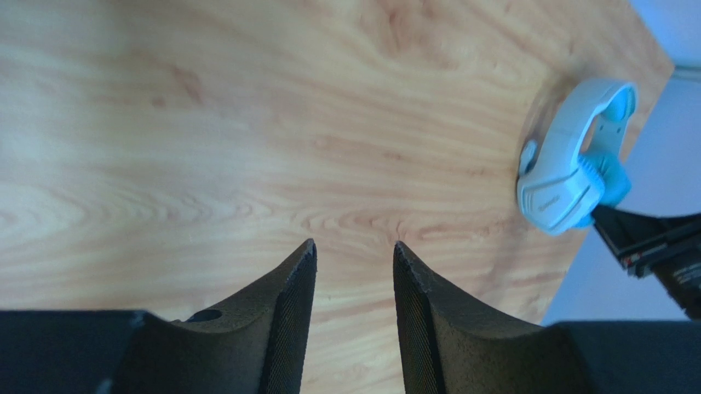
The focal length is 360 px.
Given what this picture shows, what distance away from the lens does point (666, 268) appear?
426mm

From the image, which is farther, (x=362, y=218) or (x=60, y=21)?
(x=362, y=218)

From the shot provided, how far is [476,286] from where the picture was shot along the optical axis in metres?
0.548

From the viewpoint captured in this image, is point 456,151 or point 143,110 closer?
point 143,110

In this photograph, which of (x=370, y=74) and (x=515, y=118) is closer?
(x=370, y=74)

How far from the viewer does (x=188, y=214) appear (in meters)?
0.245

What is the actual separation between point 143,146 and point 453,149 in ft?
0.958

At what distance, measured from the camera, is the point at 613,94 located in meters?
0.410

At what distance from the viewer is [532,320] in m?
0.778

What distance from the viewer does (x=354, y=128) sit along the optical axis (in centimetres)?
29.9

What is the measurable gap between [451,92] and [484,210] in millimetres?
190

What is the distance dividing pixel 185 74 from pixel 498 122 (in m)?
0.336

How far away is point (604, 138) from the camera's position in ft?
1.716

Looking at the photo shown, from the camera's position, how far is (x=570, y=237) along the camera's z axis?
709 mm

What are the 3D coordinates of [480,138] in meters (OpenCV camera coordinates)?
(0.143, -0.072, 0.405)

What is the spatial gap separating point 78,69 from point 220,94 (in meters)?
0.073

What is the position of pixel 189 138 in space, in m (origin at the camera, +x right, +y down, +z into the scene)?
(-0.106, -0.040, 0.227)

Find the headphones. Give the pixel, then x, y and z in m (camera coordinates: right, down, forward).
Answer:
(572, 168), at (0.261, -0.039, 0.425)
